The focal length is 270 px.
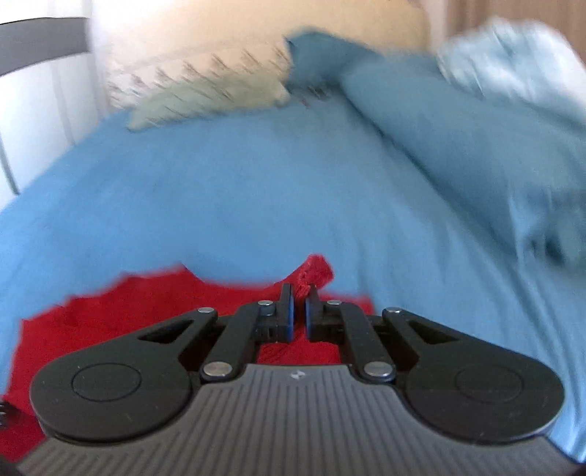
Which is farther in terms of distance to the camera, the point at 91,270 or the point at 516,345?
the point at 91,270

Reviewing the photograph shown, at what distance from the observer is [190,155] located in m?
0.586

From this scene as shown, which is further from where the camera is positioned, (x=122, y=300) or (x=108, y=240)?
(x=108, y=240)

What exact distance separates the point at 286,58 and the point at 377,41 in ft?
1.475

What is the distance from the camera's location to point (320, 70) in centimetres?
97.8

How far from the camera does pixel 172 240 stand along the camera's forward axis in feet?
1.119

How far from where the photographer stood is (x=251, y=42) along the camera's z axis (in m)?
1.015

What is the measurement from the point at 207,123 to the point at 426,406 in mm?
909

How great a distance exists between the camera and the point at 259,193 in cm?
42.0

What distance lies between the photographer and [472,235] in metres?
0.293

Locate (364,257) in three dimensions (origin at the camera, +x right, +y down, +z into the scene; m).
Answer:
(0.074, 0.027, 0.294)

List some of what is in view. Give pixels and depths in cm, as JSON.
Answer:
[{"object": "red sweater", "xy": [146, 311], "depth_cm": 22.1}]

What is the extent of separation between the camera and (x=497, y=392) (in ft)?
0.133

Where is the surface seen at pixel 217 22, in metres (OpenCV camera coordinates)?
(-0.376, -0.984, 0.948)

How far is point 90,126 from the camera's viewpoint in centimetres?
112.2

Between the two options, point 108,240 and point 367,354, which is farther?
point 108,240

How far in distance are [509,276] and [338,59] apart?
1.053 meters

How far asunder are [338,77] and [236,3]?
62.6 cm
